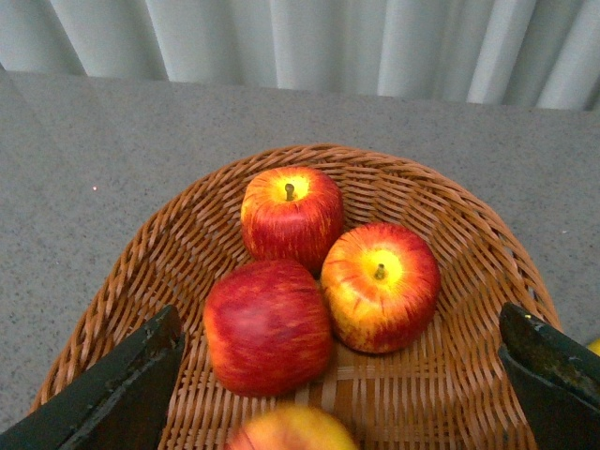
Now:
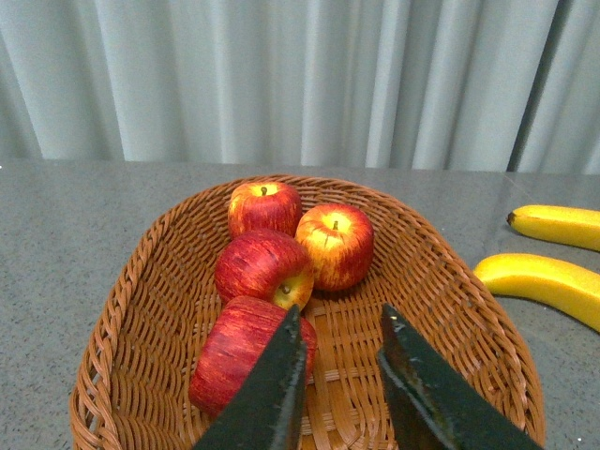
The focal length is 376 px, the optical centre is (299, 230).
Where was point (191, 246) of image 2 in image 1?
[194, 253]
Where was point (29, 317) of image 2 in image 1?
[25, 316]
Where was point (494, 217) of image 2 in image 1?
out of view
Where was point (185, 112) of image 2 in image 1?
[234, 17]
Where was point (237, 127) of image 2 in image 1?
[296, 42]
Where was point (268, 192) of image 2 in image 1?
[295, 193]
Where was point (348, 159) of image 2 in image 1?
[444, 88]
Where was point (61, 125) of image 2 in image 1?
[97, 36]
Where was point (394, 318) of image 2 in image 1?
on the gripper
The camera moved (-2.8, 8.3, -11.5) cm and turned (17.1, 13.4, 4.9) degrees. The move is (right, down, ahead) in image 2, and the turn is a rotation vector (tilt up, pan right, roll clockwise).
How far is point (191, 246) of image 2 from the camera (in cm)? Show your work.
In image 1: (194, 253)
Lens distortion: small
Without the rotation = (194, 253) rotated by (-17.1, -13.4, -4.9) degrees = (86, 396)
Shift in y = 396 - 246 = 150 px
Pixels from centre = 396 - 230 = 166 px
Depth = (focal length * move down - pixels from centre * move ahead) / shift = (376 * 8.3 - 166 * (-11.5)) / 150 = (3120.8 - (-1909)) / 150 = 5029.8 / 150 = 33.5 cm
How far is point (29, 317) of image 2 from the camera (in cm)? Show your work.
In image 1: (25, 316)
Lens distortion: small
Without the rotation = (25, 316) rotated by (-17.1, -13.4, -4.9) degrees = (-189, 532)
Shift in x = -189 - 29 = -218 px
Pixels from centre = -189 - 299 = -488 px
Depth = (focal length * move right - pixels from centre * move ahead) / shift = (376 * (-2.8) - (-488) * (-11.5)) / (-218) = (-1052.8 - 5612) / (-218) = -6664.8 / (-218) = 30.6 cm
